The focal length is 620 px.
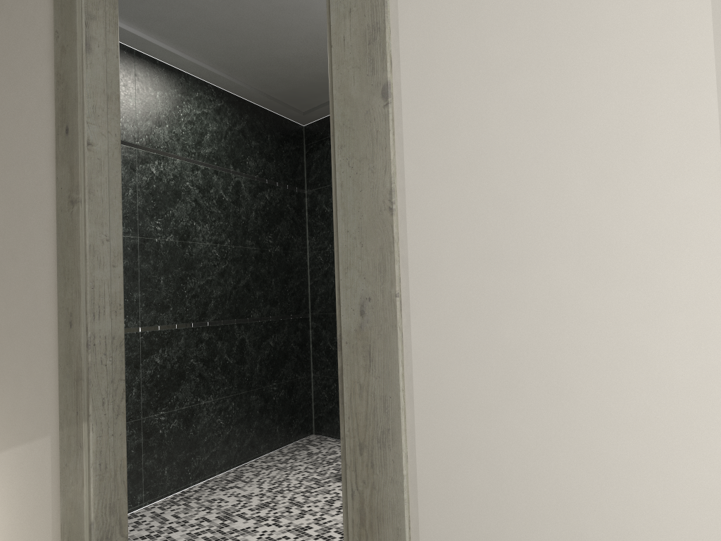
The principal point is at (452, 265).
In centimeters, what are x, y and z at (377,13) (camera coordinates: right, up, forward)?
(-20, 66, 160)

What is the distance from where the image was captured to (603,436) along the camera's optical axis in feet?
4.57

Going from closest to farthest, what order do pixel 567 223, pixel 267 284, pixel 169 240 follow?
pixel 567 223, pixel 169 240, pixel 267 284

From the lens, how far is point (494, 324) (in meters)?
1.48

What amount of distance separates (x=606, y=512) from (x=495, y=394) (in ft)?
1.18

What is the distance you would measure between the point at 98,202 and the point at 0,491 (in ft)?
4.10

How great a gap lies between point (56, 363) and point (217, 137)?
261 cm

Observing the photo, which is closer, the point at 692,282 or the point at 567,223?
the point at 692,282

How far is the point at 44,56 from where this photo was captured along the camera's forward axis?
236 centimetres

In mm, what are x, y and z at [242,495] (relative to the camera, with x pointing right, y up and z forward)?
(-1313, -1432, 3837)

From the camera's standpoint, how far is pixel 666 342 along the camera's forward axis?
136 cm

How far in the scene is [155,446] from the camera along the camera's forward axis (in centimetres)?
380

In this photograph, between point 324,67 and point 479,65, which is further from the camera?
point 324,67

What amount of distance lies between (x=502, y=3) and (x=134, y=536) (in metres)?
3.23

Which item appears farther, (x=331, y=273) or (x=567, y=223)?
(x=331, y=273)

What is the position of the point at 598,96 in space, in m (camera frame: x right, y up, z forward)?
(0.34, 0.39, 1.42)

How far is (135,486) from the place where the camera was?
3639 millimetres

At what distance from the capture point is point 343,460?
5.36ft

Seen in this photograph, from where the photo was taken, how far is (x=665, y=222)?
4.48 feet

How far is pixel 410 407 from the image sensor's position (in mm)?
1543

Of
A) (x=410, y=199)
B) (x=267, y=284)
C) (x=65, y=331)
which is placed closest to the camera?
(x=410, y=199)

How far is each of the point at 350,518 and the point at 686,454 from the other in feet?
2.82

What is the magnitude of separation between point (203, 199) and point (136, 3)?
4.54 feet
